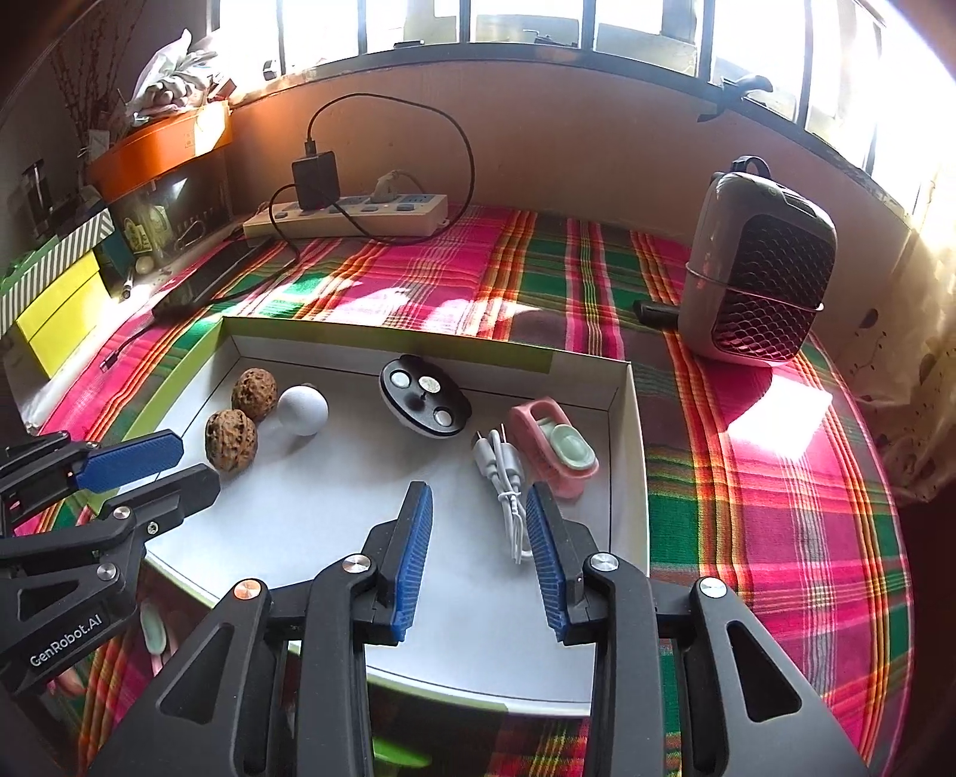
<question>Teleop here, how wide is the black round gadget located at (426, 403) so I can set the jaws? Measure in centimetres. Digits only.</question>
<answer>5</answer>
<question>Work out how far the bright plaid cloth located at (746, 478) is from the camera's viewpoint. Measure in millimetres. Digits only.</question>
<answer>159</answer>
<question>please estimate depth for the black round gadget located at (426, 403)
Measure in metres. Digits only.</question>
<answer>0.17</answer>
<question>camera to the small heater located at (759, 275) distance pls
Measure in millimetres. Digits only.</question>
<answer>164</answer>
